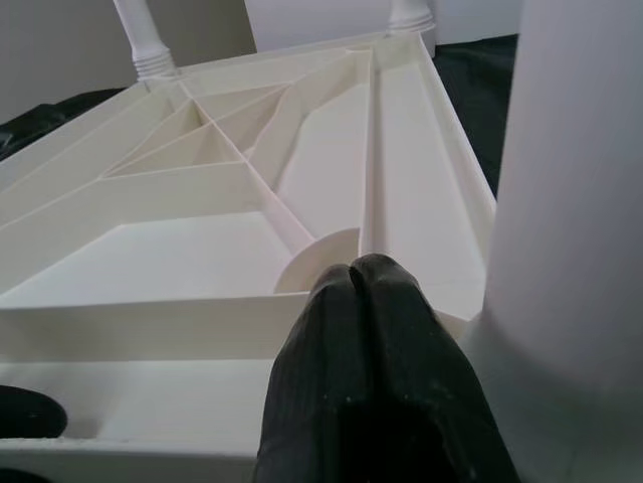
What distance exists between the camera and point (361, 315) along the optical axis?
69 mm

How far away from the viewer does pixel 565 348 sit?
67mm

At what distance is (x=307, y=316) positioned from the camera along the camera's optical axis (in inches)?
2.95

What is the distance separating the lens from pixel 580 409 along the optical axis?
0.069 m

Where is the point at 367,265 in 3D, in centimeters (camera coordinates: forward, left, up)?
(8.5, -1.0, -0.6)

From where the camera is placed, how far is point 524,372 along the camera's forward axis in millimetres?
74

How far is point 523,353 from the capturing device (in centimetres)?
7.3

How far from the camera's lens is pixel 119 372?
13.7 centimetres

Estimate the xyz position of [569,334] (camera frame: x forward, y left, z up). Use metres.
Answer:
(0.066, -0.040, -0.016)

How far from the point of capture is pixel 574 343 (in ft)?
0.215

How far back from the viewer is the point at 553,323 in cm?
6.7
